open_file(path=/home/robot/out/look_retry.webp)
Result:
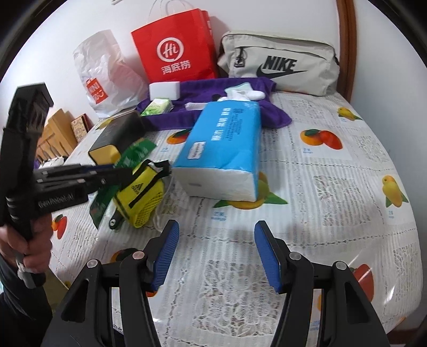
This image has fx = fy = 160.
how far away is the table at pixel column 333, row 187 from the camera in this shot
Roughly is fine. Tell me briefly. Approximately 7 in.
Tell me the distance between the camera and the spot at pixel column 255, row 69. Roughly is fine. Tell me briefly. Roughly 14 in from the viewpoint.
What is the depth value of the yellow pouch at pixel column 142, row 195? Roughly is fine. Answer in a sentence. The depth is 7 in.
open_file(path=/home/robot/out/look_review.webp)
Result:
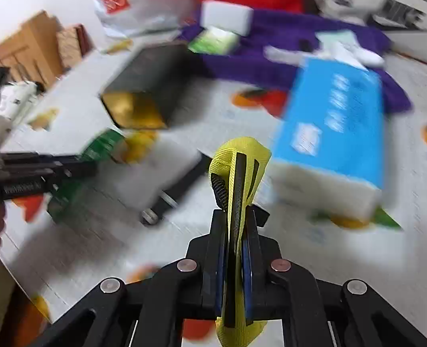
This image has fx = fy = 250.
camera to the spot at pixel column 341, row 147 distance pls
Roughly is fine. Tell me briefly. 6 in or so.
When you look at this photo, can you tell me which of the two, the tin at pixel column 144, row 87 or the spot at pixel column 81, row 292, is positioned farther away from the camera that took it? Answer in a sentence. I'd go with the tin at pixel column 144, row 87.
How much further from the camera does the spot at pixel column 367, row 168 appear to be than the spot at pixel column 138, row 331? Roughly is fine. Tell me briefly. 4 in.
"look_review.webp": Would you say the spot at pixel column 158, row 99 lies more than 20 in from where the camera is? no
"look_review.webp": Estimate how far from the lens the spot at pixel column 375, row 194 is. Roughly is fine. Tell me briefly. About 6 in from the camera.
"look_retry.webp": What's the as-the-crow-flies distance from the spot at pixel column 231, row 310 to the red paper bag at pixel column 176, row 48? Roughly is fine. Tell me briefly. Around 23 in.
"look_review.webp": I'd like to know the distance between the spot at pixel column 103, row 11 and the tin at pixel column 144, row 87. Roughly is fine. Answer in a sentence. It comes to 16 in.
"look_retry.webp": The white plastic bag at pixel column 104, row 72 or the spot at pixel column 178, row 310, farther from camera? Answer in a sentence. The white plastic bag at pixel column 104, row 72, it's more distant.
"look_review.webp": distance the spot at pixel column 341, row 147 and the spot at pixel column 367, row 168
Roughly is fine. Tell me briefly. roughly 1 in
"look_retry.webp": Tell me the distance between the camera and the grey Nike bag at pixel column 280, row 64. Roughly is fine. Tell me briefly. Depth: 13 in.
